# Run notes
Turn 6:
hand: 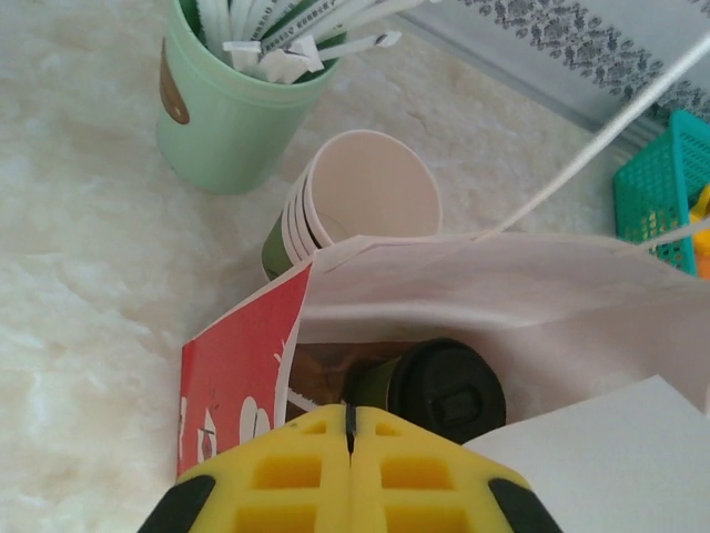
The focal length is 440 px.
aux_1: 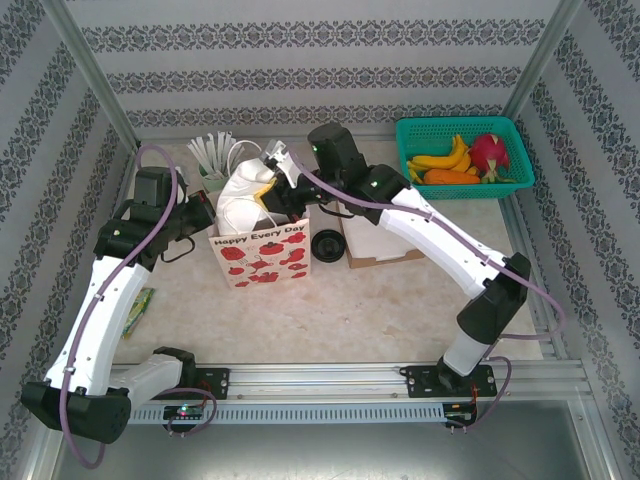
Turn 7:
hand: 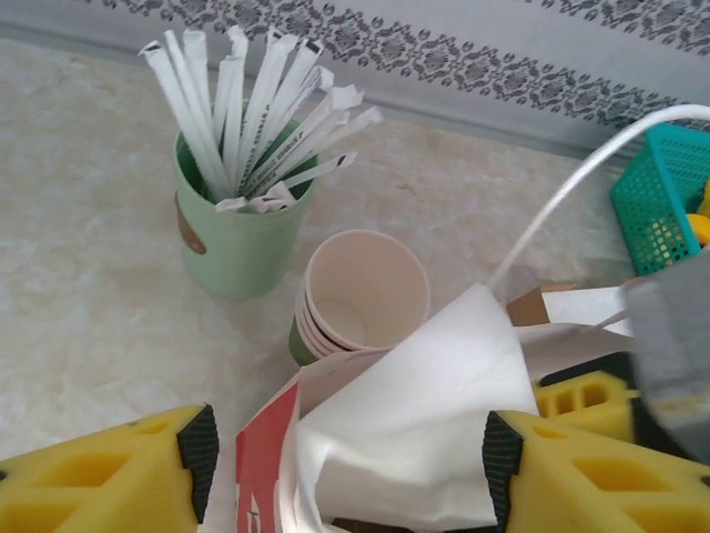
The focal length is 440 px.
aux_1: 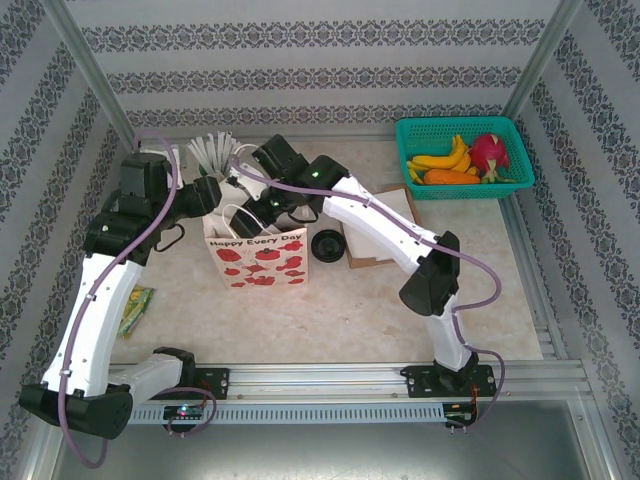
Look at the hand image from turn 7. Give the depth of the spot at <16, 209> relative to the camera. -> Looking through the camera, the spot at <16, 209> is about 40 cm away.
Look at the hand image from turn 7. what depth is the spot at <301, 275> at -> Along the camera's viewing axis, the spot at <301, 275> is 46 cm out.
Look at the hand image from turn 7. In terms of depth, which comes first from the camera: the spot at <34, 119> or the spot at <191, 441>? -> Of the spot at <34, 119> and the spot at <191, 441>, the one in front from the camera's view is the spot at <191, 441>.
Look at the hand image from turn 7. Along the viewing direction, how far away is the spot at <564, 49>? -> The z-distance from the camera to the spot at <564, 49> is 55 cm.
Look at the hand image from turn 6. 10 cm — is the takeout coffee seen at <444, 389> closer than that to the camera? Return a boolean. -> False
